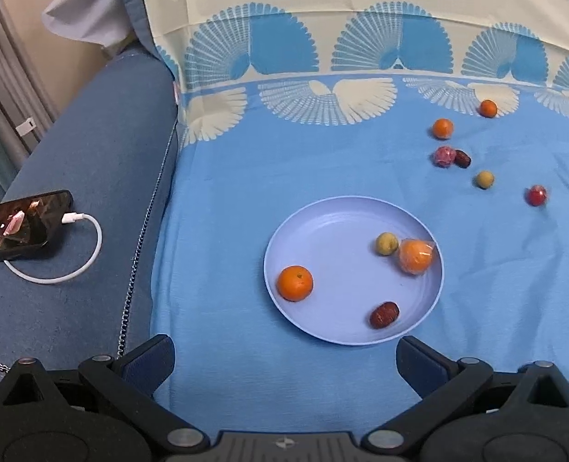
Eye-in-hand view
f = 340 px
### What's the camera's distance to the point at (387, 109) (inches)?
23.1 inches.

### Estimate the true distance between the point at (387, 109) and the point at (325, 191). Use inches.
9.6 inches.

### How far is the point at (314, 226) to the point at (550, 327) (inches)?
12.3 inches.

### please estimate depth for the point at (550, 327)
Use inches.
11.2 inches.

### Can you estimate how far the point at (220, 49) is from the point at (270, 235) (inches)?
15.9 inches.

### Let me know the depth of the point at (325, 191). Use inches.
18.7 inches.

### What's the depth to the point at (222, 223) (inches)?
17.9 inches.

